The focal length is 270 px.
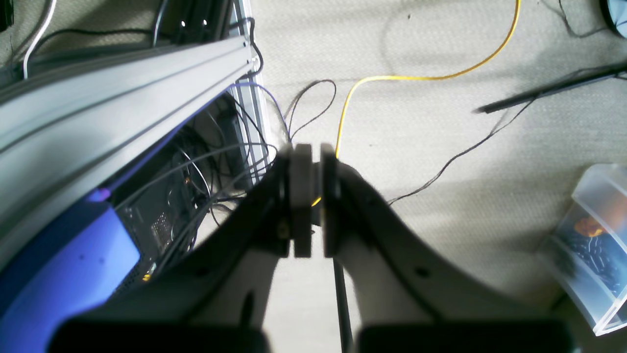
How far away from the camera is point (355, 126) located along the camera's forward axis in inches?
25.82

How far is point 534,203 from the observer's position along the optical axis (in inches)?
30.43

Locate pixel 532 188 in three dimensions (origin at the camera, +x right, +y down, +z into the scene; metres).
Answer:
(0.614, 0.032, 0.745)

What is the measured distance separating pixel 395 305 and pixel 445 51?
2.112ft

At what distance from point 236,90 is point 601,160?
0.949 metres

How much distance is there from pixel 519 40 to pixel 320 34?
417mm

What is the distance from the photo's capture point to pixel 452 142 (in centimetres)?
67.6

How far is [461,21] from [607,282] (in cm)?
72.6

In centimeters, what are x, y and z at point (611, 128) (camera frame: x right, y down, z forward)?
(73.5, -12.0, 64.9)

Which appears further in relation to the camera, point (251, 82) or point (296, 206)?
point (251, 82)

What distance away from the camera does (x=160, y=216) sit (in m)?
0.551

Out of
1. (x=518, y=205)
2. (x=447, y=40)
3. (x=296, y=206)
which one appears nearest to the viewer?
(x=296, y=206)

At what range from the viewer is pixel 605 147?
676 mm

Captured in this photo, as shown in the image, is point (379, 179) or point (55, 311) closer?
point (55, 311)

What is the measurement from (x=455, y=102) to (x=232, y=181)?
0.575 meters

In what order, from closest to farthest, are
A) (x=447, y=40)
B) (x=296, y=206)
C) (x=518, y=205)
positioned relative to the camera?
(x=296, y=206), (x=447, y=40), (x=518, y=205)

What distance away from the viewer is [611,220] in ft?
2.162

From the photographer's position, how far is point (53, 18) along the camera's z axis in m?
0.567

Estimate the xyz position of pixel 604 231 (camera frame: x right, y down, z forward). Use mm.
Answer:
(748, 141, 676)

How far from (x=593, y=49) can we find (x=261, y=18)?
0.705 meters

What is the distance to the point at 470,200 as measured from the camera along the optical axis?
76.8 cm

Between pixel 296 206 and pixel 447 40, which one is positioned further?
pixel 447 40

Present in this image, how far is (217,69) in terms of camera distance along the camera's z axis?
38.2 cm
